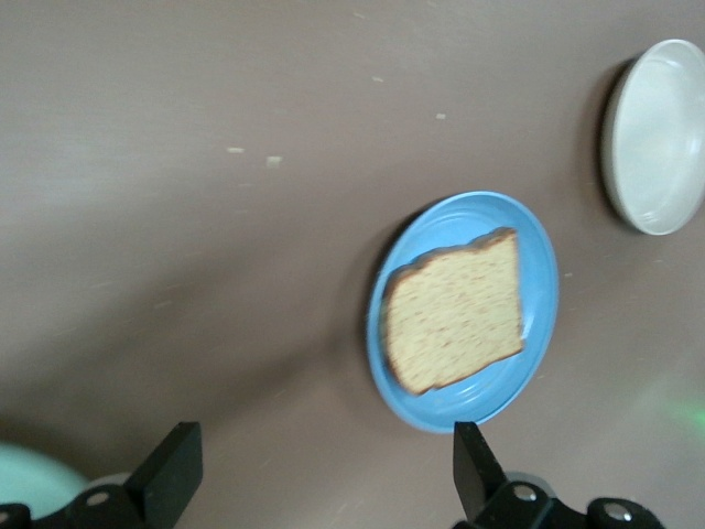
To face the blue plate at pixel (466, 215) head-on, the hand should translate 10.4cm to the right and 9.0cm up.
To face the top bread slice head-on, the hand should translate 8.9cm to the right and 0.9cm up.
Counting only the direction the gripper points, the blue plate at pixel (466, 215) is ahead of the jaw tips by 20.7cm.
The forward offset of the top bread slice from the gripper's fingertips along the gripper's pointing direction is 19.0cm.
